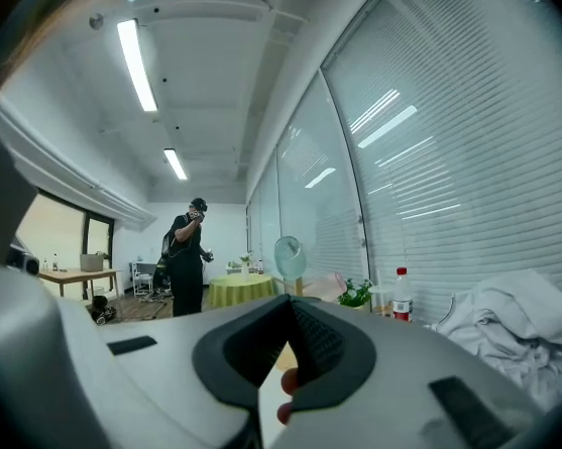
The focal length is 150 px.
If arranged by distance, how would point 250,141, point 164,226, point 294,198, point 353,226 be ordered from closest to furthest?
1. point 353,226
2. point 294,198
3. point 250,141
4. point 164,226

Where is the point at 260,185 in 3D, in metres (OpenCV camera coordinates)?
(-0.364, -0.703, 2.666)

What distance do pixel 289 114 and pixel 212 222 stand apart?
3586 mm

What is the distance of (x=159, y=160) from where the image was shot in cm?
305.9

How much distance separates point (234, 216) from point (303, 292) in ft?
13.738

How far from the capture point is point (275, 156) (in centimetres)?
183.7

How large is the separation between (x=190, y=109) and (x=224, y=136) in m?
0.920

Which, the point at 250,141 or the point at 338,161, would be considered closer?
the point at 338,161

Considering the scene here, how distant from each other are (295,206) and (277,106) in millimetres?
1452

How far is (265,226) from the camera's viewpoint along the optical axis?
229.1cm

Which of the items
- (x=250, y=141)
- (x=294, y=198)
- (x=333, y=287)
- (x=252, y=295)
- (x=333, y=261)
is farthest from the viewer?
(x=250, y=141)

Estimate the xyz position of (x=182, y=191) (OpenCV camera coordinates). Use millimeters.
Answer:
(-2906, -945, 4005)

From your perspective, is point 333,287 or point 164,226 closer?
point 333,287

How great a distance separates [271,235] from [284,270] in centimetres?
167.2

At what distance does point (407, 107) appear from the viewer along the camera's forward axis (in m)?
0.377

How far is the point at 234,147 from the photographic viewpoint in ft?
10.621

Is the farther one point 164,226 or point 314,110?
point 164,226

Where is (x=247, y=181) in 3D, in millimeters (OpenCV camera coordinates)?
(-949, -1223, 4179)

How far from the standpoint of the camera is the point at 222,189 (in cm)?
435.5

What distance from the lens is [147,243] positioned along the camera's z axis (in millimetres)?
3487

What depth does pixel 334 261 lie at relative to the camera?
32.88 inches

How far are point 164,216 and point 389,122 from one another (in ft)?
16.351

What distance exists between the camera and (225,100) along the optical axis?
201.4 cm
